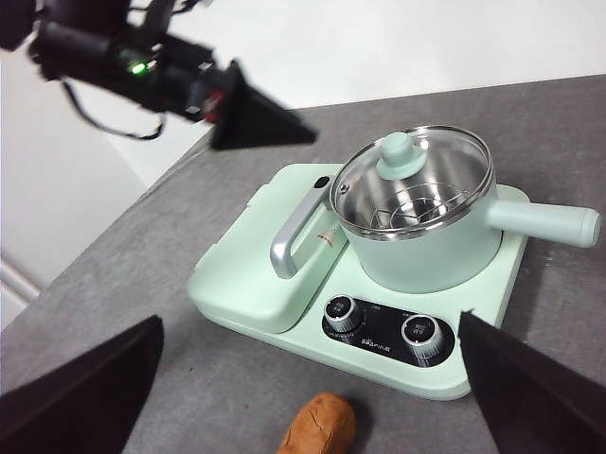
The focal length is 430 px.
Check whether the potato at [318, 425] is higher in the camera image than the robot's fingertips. No.
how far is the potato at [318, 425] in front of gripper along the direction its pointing 18.3 centimetres.
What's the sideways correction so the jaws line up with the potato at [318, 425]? 0.6 centimetres right, more or less.
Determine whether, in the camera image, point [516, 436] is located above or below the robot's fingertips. Point [516, 436] appears below the robot's fingertips in the camera image.
